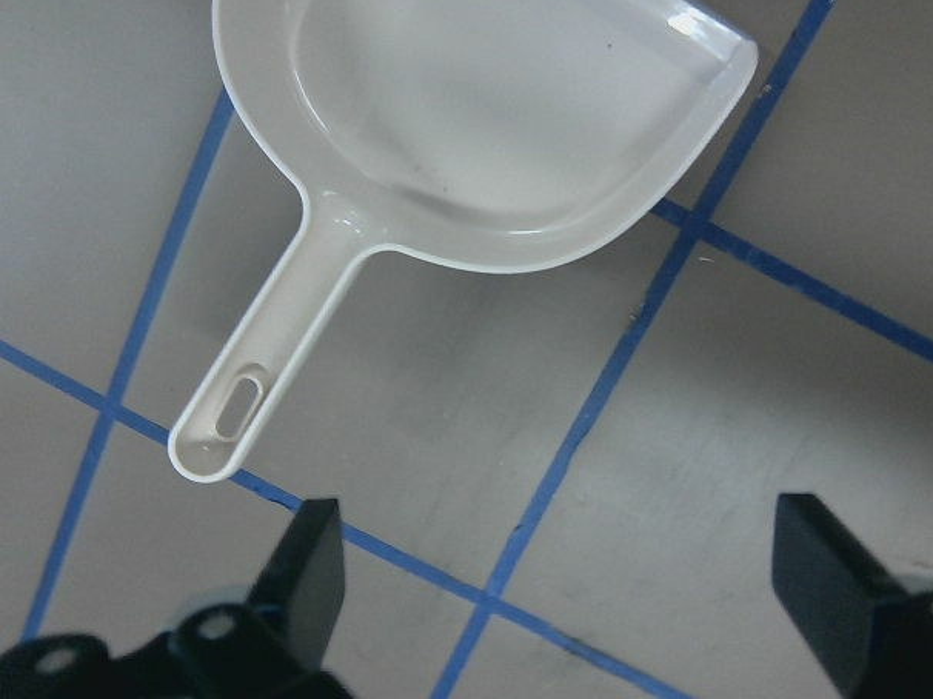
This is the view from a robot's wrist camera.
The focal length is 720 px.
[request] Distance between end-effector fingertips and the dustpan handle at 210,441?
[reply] 8.0 in
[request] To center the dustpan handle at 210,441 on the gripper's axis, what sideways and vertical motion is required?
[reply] left 5.5 in, down 1.6 in
